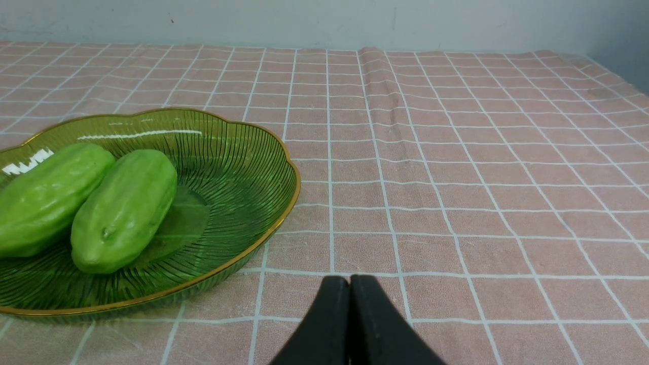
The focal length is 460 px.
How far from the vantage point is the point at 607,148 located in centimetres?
49.2

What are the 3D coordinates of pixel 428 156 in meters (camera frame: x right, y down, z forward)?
(0.095, -0.035, 0.464)

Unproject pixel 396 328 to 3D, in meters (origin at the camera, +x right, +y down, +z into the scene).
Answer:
(0.012, 0.026, 0.088)

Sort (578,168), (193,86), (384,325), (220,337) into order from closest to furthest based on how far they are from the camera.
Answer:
(384,325) < (220,337) < (578,168) < (193,86)

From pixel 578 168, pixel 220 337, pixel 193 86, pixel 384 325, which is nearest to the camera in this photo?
pixel 384 325

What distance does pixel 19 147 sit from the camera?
0.372 meters

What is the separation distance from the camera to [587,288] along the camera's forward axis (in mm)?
321

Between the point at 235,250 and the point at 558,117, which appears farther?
the point at 558,117

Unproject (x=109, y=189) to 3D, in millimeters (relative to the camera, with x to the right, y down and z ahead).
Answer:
(-152, -1, 313)

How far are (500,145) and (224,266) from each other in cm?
33.9

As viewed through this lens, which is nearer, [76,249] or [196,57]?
[76,249]

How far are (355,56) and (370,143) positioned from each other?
0.281 m

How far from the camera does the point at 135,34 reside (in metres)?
0.715

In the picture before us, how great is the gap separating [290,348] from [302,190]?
1.061 feet

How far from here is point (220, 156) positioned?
425 millimetres

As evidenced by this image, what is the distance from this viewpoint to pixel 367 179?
16.69 inches

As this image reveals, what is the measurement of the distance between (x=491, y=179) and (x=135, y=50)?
552mm

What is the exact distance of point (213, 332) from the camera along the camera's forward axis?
0.911 feet

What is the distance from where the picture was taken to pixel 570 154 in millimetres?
479

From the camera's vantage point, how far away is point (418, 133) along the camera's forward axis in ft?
1.662

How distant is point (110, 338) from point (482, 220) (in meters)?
0.282

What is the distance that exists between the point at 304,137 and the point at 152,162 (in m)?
0.181

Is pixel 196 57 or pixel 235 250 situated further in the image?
pixel 196 57
